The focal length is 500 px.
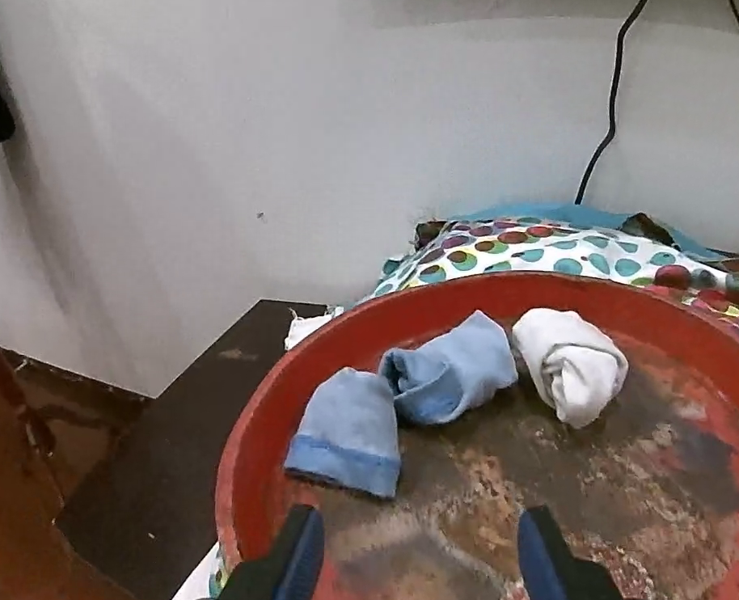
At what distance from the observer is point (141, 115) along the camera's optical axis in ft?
2.44

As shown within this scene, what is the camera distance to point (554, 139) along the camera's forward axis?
492mm

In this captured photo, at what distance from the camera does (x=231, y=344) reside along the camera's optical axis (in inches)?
27.87

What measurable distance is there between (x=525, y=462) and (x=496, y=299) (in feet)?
0.49

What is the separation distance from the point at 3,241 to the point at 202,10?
1.17m

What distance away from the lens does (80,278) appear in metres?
1.12

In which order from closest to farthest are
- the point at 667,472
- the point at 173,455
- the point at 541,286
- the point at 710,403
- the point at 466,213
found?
the point at 667,472
the point at 710,403
the point at 541,286
the point at 173,455
the point at 466,213

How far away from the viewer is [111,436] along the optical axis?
1232mm

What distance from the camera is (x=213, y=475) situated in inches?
19.17

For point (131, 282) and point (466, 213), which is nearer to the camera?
point (466, 213)

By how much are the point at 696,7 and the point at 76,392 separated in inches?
71.06

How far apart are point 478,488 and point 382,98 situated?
46.6 cm

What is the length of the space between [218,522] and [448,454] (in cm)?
13.4

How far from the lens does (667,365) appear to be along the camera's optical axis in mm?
301

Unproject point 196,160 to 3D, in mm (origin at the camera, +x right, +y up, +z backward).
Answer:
(-277, 229, -742)

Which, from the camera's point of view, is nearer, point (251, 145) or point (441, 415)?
point (441, 415)

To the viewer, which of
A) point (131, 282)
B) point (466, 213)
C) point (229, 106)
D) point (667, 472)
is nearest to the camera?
point (667, 472)

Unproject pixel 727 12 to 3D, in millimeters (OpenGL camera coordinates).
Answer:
(327, 301, -329)

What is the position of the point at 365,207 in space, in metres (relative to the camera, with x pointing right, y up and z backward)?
(-0.006, 0.122, -0.648)

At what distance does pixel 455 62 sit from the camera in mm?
498

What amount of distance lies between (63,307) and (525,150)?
1.30 metres

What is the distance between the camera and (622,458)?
9.54 inches

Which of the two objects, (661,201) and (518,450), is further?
(661,201)
